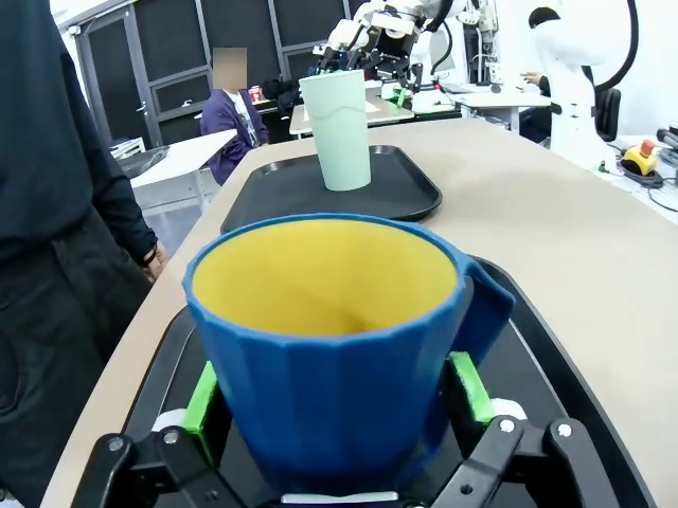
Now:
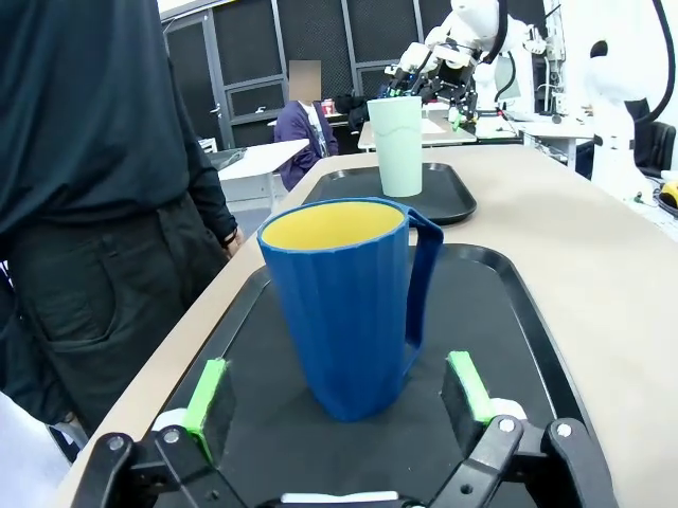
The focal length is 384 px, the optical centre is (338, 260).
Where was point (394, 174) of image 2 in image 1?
[337, 162]
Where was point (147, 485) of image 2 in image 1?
on the gripper
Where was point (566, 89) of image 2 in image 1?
[500, 58]
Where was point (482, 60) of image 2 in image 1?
[426, 28]
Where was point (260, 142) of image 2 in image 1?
[186, 137]
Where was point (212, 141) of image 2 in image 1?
[139, 140]
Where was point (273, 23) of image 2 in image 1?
[196, 12]
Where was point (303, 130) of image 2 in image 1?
[230, 120]
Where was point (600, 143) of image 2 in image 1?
[558, 111]
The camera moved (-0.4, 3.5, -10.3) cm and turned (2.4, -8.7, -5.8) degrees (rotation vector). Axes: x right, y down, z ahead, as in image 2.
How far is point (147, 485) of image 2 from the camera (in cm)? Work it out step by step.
In image 1: it moves with the camera, so can't triangulate
Estimated depth ≈ 8.5 cm
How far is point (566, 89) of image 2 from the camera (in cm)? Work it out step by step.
In image 1: (500, 58)
Lens distortion: too large to triangulate
Estimated depth ≈ 355.8 cm
